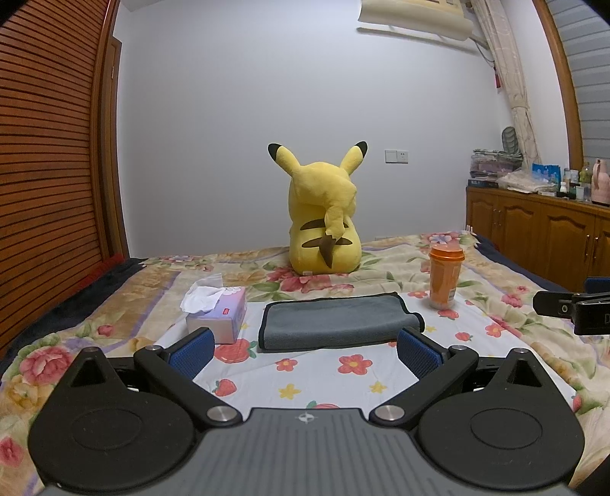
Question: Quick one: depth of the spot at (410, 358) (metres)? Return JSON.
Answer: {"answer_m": 0.12}

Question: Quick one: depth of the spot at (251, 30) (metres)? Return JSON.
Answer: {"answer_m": 1.42}

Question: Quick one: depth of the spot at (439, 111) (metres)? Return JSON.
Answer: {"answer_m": 1.68}

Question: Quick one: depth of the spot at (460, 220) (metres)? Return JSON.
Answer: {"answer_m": 1.93}

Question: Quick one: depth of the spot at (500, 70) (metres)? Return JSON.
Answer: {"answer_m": 1.31}

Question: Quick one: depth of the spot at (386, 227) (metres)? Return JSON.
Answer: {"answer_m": 1.91}

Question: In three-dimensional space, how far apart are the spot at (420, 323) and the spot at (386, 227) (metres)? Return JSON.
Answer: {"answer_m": 1.51}

